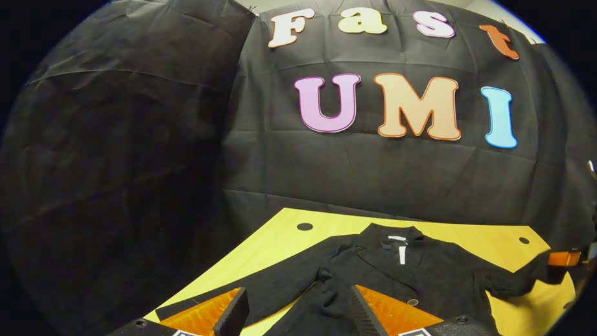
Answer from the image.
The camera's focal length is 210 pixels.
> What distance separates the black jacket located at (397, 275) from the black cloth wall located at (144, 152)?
753 mm.
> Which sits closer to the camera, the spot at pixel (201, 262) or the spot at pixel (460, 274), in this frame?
The spot at pixel (460, 274).
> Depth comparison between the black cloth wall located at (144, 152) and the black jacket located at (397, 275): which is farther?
The black cloth wall.
